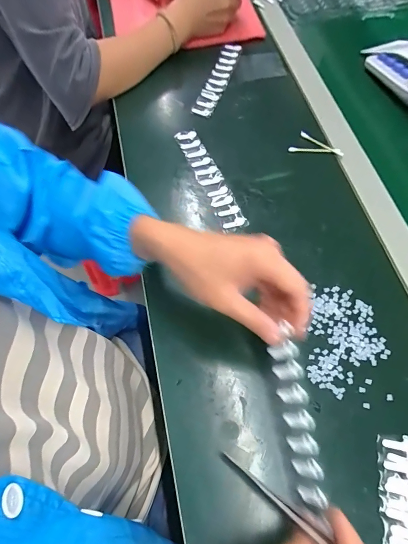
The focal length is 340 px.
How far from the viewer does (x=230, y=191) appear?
0.474 metres

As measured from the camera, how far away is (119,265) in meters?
0.350

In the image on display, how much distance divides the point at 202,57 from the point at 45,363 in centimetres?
59.6

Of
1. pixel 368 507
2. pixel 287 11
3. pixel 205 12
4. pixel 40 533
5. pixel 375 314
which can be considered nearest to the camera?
pixel 40 533

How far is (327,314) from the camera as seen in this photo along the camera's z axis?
0.376m

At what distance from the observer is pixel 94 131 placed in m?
0.799

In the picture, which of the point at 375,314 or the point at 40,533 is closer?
the point at 40,533

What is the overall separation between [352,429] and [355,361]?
7.0cm

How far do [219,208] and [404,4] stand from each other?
2.204ft

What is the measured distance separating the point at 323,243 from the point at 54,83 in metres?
0.453

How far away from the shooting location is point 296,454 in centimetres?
26.7

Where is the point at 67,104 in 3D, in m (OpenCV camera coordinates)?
(-0.208, -0.250, 0.553)

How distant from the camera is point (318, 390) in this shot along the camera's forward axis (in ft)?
1.093

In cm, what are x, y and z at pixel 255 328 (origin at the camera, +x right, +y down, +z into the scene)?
(4.6, 5.2, 29.5)

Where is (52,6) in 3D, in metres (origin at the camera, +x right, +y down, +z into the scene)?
(-0.207, -0.356, 0.512)

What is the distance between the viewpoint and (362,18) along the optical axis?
2.485 feet

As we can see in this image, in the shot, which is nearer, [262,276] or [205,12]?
[262,276]

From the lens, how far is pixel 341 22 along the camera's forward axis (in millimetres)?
769

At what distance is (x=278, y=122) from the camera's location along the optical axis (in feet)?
1.818

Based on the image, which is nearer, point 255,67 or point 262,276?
point 262,276

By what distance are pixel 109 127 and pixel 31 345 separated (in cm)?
66.6

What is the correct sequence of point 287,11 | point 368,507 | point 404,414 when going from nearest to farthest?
point 368,507 → point 404,414 → point 287,11

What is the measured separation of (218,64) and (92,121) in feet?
1.137
